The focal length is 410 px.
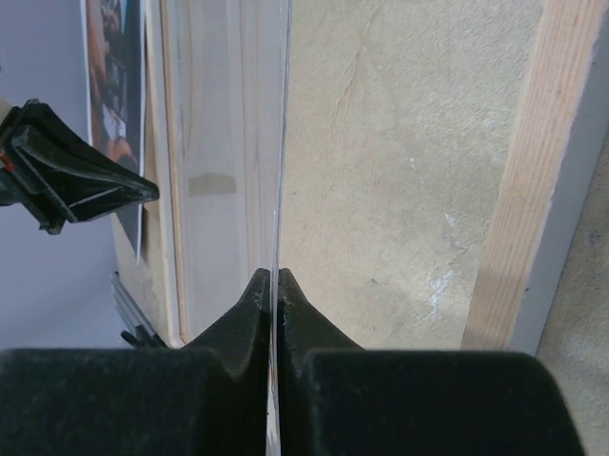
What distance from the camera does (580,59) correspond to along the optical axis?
0.111 meters

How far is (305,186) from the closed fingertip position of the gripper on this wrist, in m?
0.091

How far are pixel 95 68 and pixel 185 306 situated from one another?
1.284ft

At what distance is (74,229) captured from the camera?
0.727 meters

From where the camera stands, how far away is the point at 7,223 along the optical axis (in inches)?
25.98

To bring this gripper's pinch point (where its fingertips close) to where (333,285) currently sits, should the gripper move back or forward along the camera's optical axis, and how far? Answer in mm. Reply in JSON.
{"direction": "forward", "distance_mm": 74}

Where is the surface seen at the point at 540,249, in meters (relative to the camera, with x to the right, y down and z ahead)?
(0.068, 0.006, 0.124)

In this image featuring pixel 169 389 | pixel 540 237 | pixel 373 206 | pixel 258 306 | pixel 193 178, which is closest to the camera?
pixel 169 389

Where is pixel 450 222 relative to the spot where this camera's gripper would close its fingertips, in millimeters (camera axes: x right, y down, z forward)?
(66, -20, 10)

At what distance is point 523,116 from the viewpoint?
126mm

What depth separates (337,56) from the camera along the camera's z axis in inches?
7.57

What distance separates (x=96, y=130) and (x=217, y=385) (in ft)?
2.379

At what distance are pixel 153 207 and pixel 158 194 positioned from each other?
0.308 ft

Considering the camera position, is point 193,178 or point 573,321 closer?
point 573,321

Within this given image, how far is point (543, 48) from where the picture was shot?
0.387ft

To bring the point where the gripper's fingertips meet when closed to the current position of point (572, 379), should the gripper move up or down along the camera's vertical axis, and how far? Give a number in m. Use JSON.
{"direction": "down", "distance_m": 0.030}

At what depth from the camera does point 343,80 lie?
19.2 centimetres

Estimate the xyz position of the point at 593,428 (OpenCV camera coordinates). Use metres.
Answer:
(0.088, 0.062, 0.130)

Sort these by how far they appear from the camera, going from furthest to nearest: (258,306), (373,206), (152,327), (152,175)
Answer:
1. (152,327)
2. (152,175)
3. (373,206)
4. (258,306)

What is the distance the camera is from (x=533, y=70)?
12.1 cm

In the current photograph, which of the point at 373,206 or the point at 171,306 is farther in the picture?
the point at 171,306

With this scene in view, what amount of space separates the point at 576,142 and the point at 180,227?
0.347m

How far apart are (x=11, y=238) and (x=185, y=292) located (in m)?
0.442

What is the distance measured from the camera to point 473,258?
154 millimetres

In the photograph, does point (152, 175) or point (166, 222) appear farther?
point (152, 175)

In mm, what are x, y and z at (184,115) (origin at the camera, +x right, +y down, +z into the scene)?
(-106, -98, 356)

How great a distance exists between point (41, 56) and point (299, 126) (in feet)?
2.065
